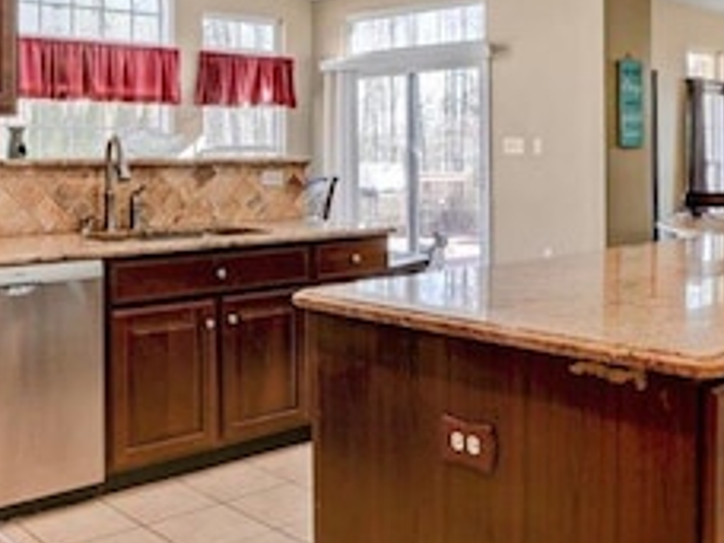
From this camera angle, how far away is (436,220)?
26.1 feet

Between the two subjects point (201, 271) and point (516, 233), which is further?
point (516, 233)

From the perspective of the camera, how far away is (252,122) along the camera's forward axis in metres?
8.53

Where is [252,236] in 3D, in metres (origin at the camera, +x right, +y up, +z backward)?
(-0.43, 0.15, -3.82)

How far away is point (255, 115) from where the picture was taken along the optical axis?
852 cm

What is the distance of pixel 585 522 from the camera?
5.72 ft

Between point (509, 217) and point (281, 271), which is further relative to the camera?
point (509, 217)

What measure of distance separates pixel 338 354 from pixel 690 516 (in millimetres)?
821

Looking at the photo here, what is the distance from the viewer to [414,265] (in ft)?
19.0

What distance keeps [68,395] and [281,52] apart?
5735 mm

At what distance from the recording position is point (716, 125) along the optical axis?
358 inches

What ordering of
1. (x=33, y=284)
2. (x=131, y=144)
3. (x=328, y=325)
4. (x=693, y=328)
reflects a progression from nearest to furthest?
(x=693, y=328) → (x=328, y=325) → (x=33, y=284) → (x=131, y=144)

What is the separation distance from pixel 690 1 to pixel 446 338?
777 cm

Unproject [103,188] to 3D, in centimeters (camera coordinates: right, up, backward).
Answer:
(-104, 35, -393)

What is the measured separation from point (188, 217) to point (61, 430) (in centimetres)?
118

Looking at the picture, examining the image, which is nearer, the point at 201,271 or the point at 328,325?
the point at 328,325

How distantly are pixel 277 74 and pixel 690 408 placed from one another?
722 cm

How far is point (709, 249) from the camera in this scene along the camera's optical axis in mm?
3103

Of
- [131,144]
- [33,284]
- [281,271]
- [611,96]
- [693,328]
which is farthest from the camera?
[131,144]

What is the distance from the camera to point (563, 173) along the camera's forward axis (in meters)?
6.57

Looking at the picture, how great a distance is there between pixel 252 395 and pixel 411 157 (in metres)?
4.52

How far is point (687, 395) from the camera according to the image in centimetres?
158

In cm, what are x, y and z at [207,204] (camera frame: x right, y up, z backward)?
(-68, 31, -429)
